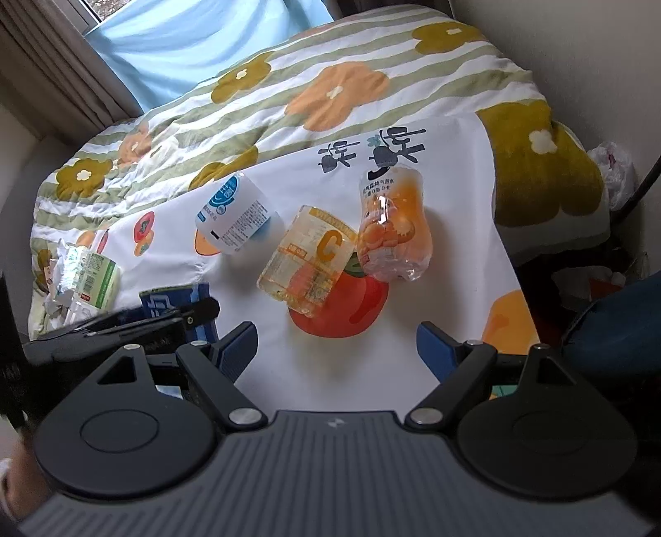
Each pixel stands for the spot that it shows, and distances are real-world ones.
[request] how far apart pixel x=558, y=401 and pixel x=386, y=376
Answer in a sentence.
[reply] The real-world distance between pixel x=558, y=401 and pixel x=386, y=376 is approximately 19.0 centimetres.
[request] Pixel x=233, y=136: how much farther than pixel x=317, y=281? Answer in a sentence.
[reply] The front-to-back separation from pixel x=317, y=281 back to pixel x=233, y=136 is 57.1 centimetres.
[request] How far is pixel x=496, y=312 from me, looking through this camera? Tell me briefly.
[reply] The camera is separated from pixel x=496, y=312 by 18.8 centimetres.
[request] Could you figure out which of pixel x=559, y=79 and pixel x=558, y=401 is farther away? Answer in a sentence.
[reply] Between pixel x=559, y=79 and pixel x=558, y=401, the one lying at greater depth is pixel x=559, y=79.
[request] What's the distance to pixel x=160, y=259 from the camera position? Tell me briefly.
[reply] Pixel x=160, y=259 sits 39.6 centimetres from the camera.
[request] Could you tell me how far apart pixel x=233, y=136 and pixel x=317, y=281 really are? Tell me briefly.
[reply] Pixel x=233, y=136 and pixel x=317, y=281 are 73.2 centimetres apart.
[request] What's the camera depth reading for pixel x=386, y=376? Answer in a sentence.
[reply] The estimated depth of pixel x=386, y=376 from the camera is 23.0 centimetres.
